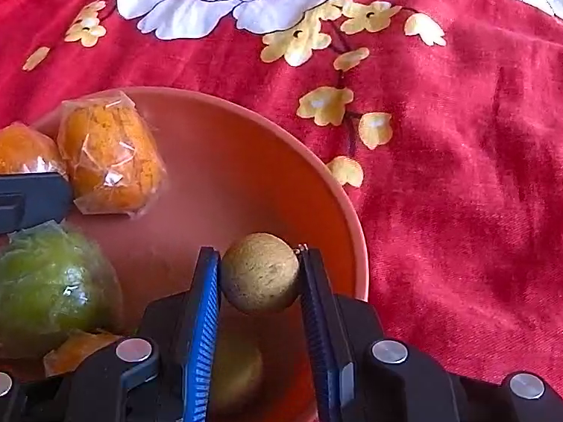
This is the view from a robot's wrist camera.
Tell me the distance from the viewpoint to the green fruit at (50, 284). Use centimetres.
About 12.0 centimetres

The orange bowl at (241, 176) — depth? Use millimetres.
About 154 millimetres

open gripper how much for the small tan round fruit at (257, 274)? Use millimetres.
About 19 millimetres

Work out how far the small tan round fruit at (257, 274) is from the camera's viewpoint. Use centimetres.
About 10.7 centimetres

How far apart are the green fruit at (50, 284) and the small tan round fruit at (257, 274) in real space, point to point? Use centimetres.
About 6.3 centimetres

